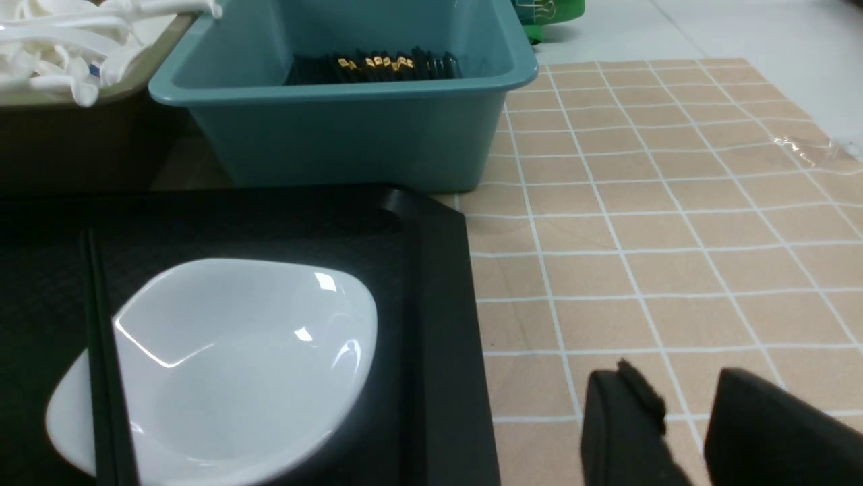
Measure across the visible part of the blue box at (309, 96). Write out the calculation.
Physical size ≈ 19.6 cm
Endpoints: (152, 96), (505, 96)
Size in pixels = 505 − 152 = 353 px
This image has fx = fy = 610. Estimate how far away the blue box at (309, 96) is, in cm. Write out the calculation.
Depth = focal length × physical size ÷ size in pixels = 610 × 19.6 ÷ 353 = 33.9 cm
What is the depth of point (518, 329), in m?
0.31
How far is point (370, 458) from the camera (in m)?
0.09
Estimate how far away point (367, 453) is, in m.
0.09
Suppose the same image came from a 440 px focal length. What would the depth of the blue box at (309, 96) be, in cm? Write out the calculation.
Depth = focal length × physical size ÷ size in pixels = 440 × 19.6 ÷ 353 = 24.4 cm
